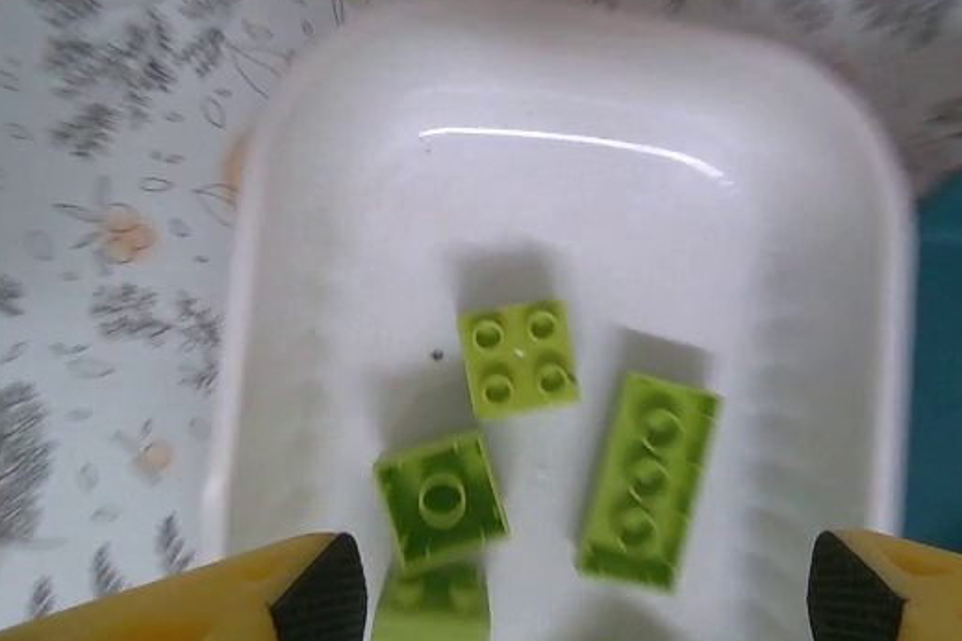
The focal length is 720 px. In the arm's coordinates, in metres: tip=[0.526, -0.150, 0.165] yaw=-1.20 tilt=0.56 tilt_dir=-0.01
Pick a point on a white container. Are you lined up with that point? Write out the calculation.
White container: at (271, 319)
Where the gripper would land: (492, 447)
Error right in the picture ≈ -0.056 m
Error up in the picture ≈ 0.037 m
Picture right, in the arm's axes = (cos(yaw), sin(yaw)) = (cos(-1.20), sin(-1.20)) = (0.362, -0.932)
Picture up, in the arm's axes = (-sin(yaw), cos(yaw)) = (0.932, 0.362)
Move = error right × picture right + error up × picture up = -0.056 × (0.362, -0.932) + 0.037 × (0.932, 0.362) = (0.014, 0.066) m
Goal = tip + move = (0.526, -0.150) + (0.014, 0.066) = (0.540, -0.084) m
Length of the move = √(0.014² + 0.066²) = 0.067 m
Lined up (within 0.02 m)? 0.067 ≥ 0.02, so no
